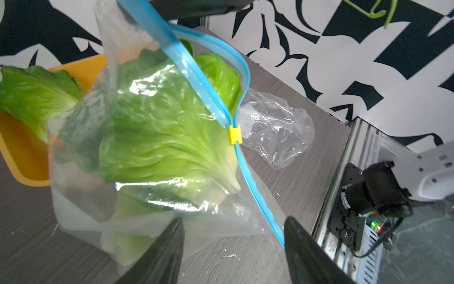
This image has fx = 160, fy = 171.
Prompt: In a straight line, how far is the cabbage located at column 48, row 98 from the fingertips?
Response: The fingertips are 369mm from the cabbage located at column 48, row 98.

